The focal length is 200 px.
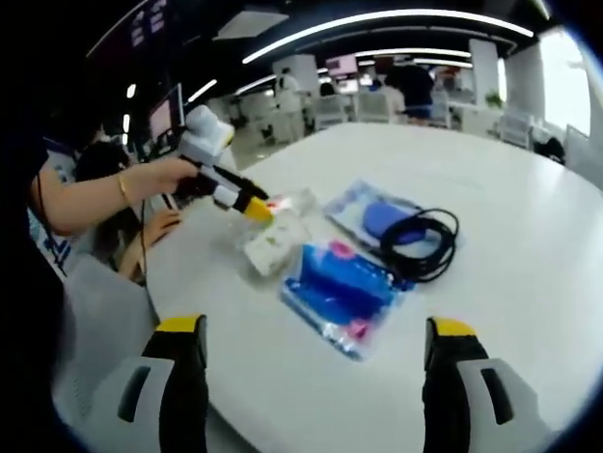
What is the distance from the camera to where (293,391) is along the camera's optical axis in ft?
0.480

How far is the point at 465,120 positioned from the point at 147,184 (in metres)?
3.218

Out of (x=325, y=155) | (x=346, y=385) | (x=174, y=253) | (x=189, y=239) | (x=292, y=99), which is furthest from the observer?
(x=292, y=99)

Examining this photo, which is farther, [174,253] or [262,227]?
[174,253]

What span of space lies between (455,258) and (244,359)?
288 mm

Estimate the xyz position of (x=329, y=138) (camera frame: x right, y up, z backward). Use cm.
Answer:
(11.6, 37.5, -81.6)

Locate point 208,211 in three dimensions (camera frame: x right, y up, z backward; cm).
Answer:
(-24.3, 4.1, -50.0)

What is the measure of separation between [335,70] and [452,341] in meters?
3.820

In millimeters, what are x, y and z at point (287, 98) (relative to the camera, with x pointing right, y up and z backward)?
(-252, 2166, -2982)

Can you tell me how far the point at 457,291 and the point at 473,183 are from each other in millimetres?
317

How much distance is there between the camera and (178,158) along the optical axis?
0.812 ft

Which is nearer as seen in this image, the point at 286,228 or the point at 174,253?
the point at 286,228

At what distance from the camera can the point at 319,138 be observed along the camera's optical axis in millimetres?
852

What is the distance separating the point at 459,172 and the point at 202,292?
603 millimetres

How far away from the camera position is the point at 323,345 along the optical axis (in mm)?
181

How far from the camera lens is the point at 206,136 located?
235mm

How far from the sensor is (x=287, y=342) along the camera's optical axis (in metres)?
0.192

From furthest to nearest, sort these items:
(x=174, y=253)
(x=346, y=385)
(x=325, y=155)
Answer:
(x=325, y=155) → (x=174, y=253) → (x=346, y=385)

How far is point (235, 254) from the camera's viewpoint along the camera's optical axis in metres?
0.331

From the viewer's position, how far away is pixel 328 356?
0.557 feet

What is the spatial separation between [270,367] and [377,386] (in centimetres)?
10.6

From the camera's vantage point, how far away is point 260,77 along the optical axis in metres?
4.220

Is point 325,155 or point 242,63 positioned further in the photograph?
point 242,63
